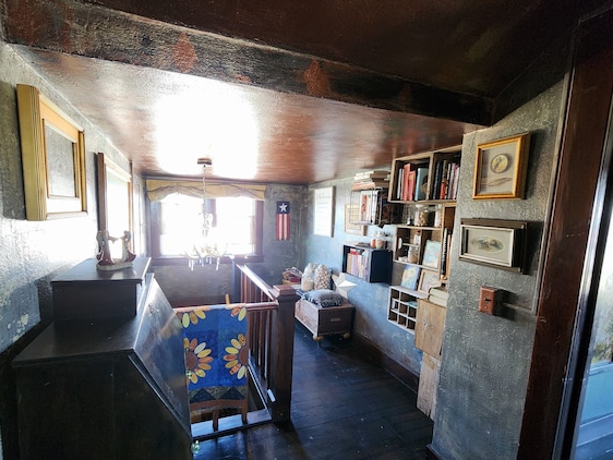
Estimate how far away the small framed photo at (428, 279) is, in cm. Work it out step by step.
Edge pixels: (425, 269), (425, 293)
Physical size: about 22.1 cm
Size in pixels = 293 - 269 = 24 px
Focal length: about 290 px
Distance from the camera = focal length * physical size / size in pixels = 290 * 22.1 / 24 = 267.0 cm
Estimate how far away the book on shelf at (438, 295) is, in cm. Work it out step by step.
Edge pixels: (443, 286), (444, 307)
Physical size: about 16.4 cm
Size in pixels = sqrt((444 - 443)^2 + (307 - 286)^2) = 21 px
Distance from the camera = focal length * physical size / size in pixels = 290 * 16.4 / 21 = 226.5 cm
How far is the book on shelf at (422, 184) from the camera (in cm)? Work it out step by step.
Edge pixels: (423, 167), (420, 200)
Physical size: about 26.6 cm
Size in pixels = sqrt((423 - 420)^2 + (200 - 167)^2) = 33 px
Distance from the camera = focal length * physical size / size in pixels = 290 * 26.6 / 33 = 233.8 cm
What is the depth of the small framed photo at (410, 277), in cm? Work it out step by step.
Edge pixels: (413, 265), (408, 288)
Physical size: about 23.0 cm
Size in pixels = sqrt((413 - 408)^2 + (288 - 265)^2) = 24 px
Distance from the camera = focal length * physical size / size in pixels = 290 * 23.0 / 24 = 277.9 cm
